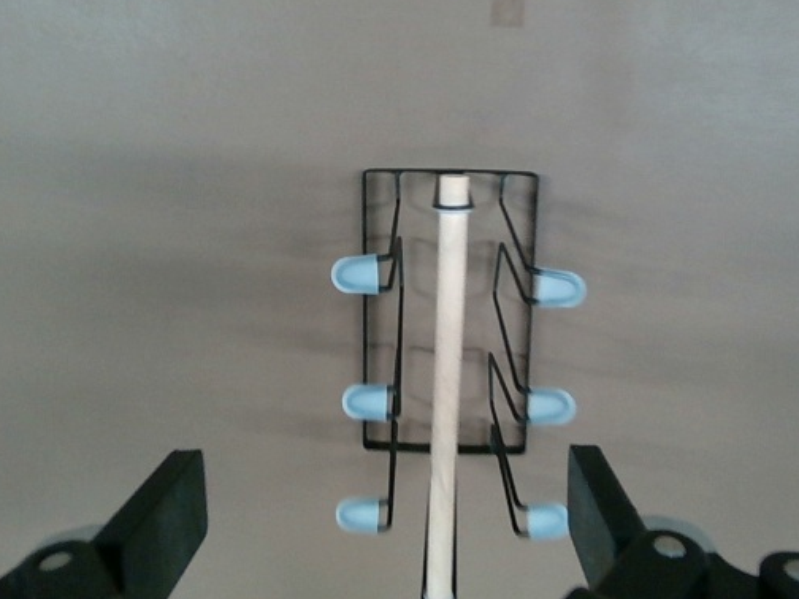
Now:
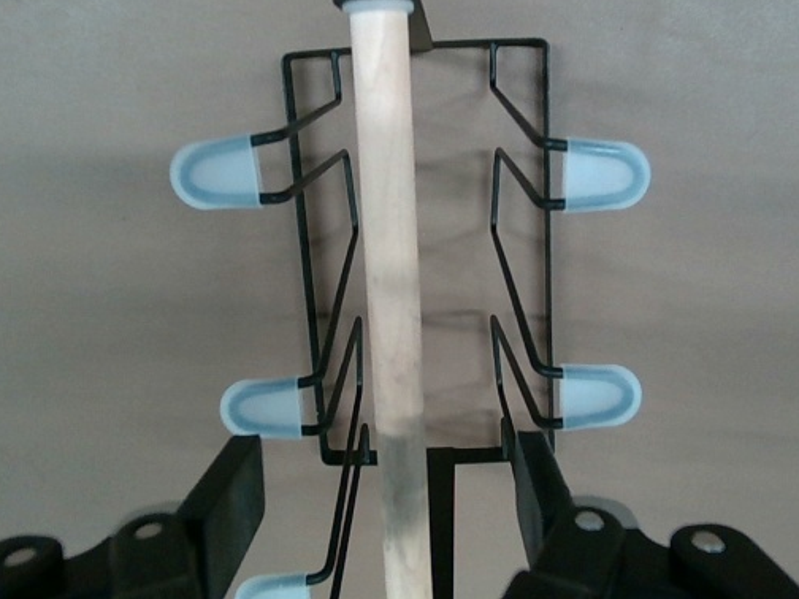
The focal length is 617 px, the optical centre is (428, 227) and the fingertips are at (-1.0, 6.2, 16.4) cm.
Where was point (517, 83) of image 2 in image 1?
[517, 198]
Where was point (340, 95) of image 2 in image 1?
[399, 201]
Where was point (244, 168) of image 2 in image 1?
[371, 272]
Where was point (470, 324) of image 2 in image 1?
[473, 357]
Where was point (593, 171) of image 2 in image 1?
[555, 286]
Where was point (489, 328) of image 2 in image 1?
[486, 361]
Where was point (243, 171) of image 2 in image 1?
[370, 274]
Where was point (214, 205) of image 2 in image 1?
[352, 290]
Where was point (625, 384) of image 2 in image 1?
[567, 401]
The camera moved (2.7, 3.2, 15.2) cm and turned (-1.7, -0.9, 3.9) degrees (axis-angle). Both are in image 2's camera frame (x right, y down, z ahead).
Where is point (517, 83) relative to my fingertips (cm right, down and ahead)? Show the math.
Match in image 1: (517, 198)
Lens distortion: small
Corrected for the turn = (517, 198) rotated by (1.7, 0.9, -3.9) degrees = (524, 173)
Parallax in y = 173 - 83 = 90 px
Pixels from centre = 173 - 227 = -54 px
Depth = (focal length · move down - pixels from centre · move ahead) / parallax = (617 · 3.2 - (-54) · 15.2) / 90 = (1974.4 - (-820.8)) / 90 = 2795.2 / 90 = 31.1 cm
Right of the camera = (x - centre x) · depth / focal length = (517 - 428) · 31.1 / 617 = 4.5 cm
Down from the camera = (y - centre y) · depth / focal length = (83 - 227) · 31.1 / 617 = -7.3 cm
From the fingertips = (right, down, depth) - fingertips = (4.5, -7.3, 31.1) - (-1.0, 6.2, 16.4) = (5.5, -13.5, 14.7) cm
Would the fingertips close on that exact spot? no
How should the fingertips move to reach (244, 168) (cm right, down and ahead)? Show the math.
Match in image 1: (371, 272)
Lens distortion: small
Corrected for the turn = (371, 272) rotated by (1.7, 0.9, -3.9) degrees = (383, 257)
Parallax in x = 383 - 244 = 139 px
Pixels from centre = 383 - 428 = -45 px
Depth = (focal length · move right - pixels from centre · move ahead) / parallax = (617 · 2.7 - (-45) · 15.2) / 139 = (1665.9 - (-684)) / 139 = 2349.9 / 139 = 16.9 cm
Right of the camera = (x - centre x) · depth / focal length = (244 - 428) · 16.9 / 617 = -5.0 cm
Down from the camera = (y - centre y) · depth / focal length = (168 - 227) · 16.9 / 617 = -1.6 cm
From the fingertips = (right, down, depth) - fingertips = (-5.0, -1.6, 16.9) - (-1.0, 6.2, 16.4) = (-4.0, -7.8, 0.5) cm
Would the fingertips close on that exact spot? no
